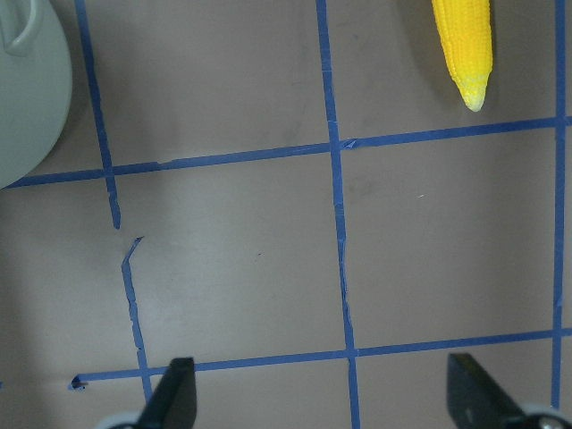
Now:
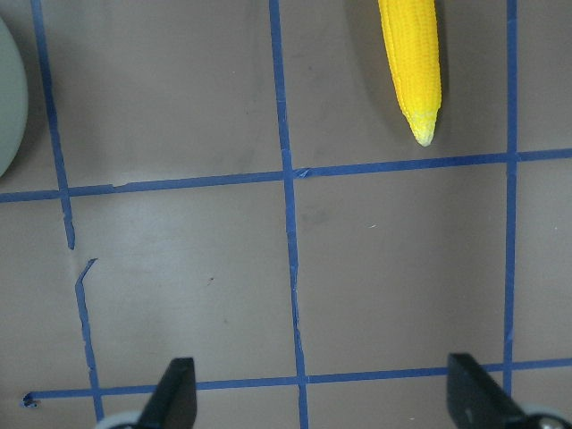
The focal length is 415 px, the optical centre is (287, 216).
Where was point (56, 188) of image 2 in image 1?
[101, 167]
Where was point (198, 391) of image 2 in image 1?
[248, 369]
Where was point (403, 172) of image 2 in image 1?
[451, 140]
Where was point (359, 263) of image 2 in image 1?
[407, 233]
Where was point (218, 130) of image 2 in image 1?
[264, 102]
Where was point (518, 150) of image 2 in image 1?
[567, 114]
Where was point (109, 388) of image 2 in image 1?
[158, 367]
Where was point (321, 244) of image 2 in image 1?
[369, 216]
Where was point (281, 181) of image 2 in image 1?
[328, 153]
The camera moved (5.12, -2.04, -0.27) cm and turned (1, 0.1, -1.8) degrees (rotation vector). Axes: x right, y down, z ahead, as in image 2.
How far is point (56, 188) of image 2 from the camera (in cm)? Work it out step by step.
In image 1: (101, 167)
Lens distortion: small
With the camera's turn undone = (101, 167) rotated by (-1, -0.1, 1.8) degrees = (102, 168)
Shift in x = 102 − 56 = 46 px
Pixels from centre = 102 − 287 = -185 px
Depth = (focal length × move right − pixels from centre × move ahead) ÷ shift = (415 × 5.12 − (-185) × (-0.27)) ÷ 46 = (2124.8 − 49.95) ÷ 46 = 2074.85 ÷ 46 = 45.1 cm
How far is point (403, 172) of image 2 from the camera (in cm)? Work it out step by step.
In image 1: (451, 140)
Lens distortion: small
With the camera's turn undone = (451, 140) rotated by (-1, -0.1, 1.8) degrees = (452, 153)
Shift in x = 452 − 403 = 49 px
Pixels from centre = 452 − 287 = 165 px
Depth = (focal length × move right − pixels from centre × move ahead) ÷ shift = (415 × 5.12 − 165 × (-0.27)) ÷ 49 = (2124.8 − (-44.55)) ÷ 49 = 2169.35 ÷ 49 = 44.3 cm
